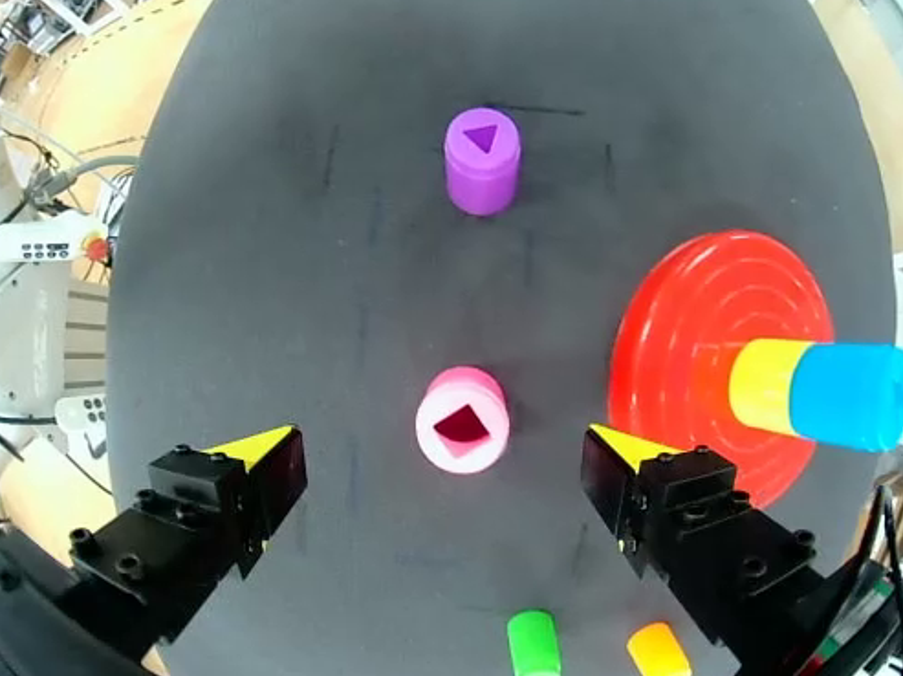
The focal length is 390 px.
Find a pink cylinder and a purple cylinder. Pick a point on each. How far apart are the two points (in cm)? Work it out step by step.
Pink cylinder: at (460, 420), depth ~ 13.7 cm
Purple cylinder: at (484, 160), depth ~ 14.8 cm
Difference in the image plane ~ 10.0 cm
Depth difference = 14.8 - 13.7 = 1.1 cm
Straight-line distance = sqrt(difference in the image plane**2 + depth difference**2) = sqrt(10.0**2 + 1.1**2) = 10.1 cm
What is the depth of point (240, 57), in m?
0.226
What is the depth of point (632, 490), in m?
0.075
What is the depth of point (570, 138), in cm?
20.2
